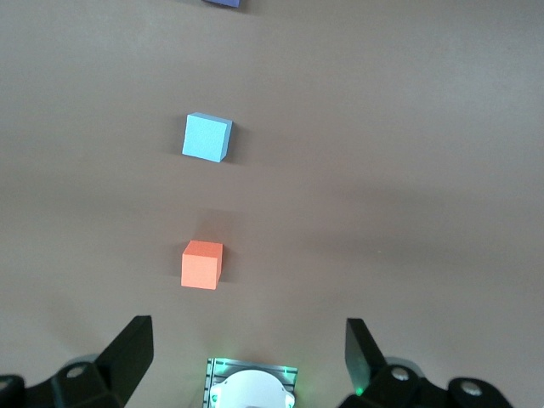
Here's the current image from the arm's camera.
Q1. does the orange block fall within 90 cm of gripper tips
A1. yes

